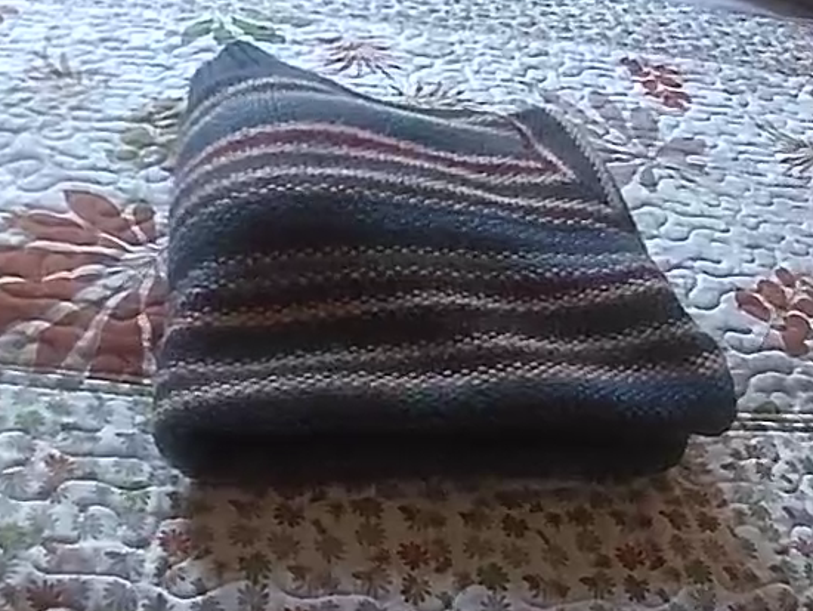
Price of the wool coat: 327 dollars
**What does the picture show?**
A folded, striped knitted garment in dark and light colours lies on a white quilted cover with a flower pattern.

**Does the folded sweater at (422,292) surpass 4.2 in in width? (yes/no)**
yes

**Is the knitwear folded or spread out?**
It is folded.

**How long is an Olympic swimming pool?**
An Olympic swimming pool is 50 metres long.

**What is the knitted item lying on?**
It is lying on a quilted cover with a flower pattern.

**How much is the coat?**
The coat costs 327 dollars.

